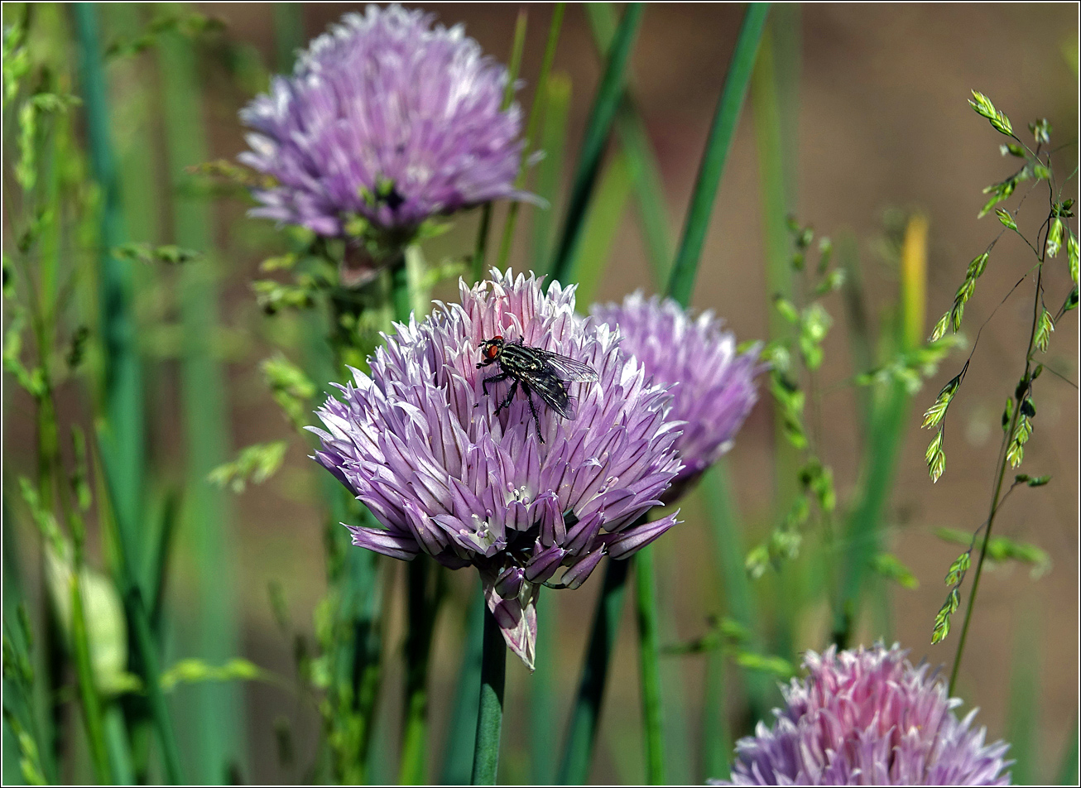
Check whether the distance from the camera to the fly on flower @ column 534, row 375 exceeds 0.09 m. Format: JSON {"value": true}
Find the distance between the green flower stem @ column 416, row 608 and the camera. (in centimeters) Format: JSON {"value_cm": 16.0}
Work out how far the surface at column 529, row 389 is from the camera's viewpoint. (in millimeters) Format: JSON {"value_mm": 119}
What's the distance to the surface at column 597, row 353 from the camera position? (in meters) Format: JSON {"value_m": 0.121}
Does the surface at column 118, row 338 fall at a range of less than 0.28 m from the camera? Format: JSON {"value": true}
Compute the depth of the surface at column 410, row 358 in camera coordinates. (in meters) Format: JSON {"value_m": 0.122}
